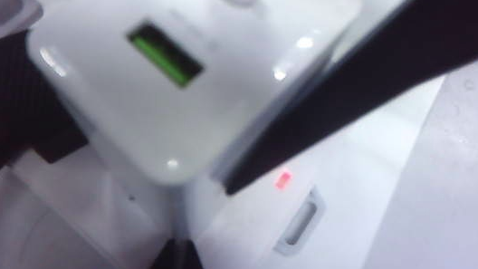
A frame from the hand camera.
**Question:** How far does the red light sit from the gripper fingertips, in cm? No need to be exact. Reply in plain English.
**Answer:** Something like 6 centimetres.

